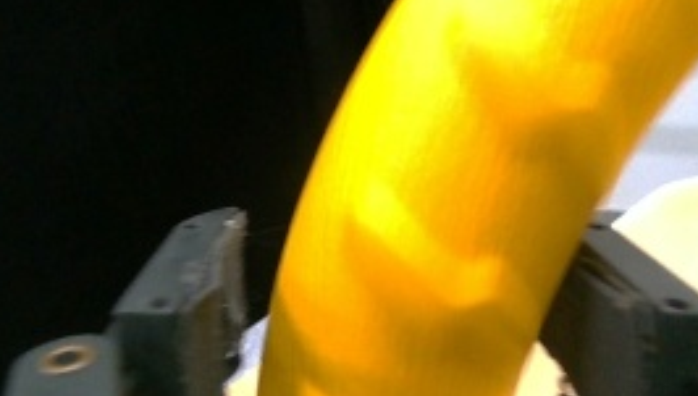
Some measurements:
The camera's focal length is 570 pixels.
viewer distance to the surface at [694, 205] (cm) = 24.9
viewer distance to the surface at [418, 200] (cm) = 7.0
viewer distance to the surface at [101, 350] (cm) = 7.2
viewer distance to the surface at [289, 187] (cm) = 138.5
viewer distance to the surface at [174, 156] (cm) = 115.6
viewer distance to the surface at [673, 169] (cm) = 163.1
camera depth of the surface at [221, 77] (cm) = 121.0
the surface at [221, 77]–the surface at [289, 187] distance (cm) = 31.5
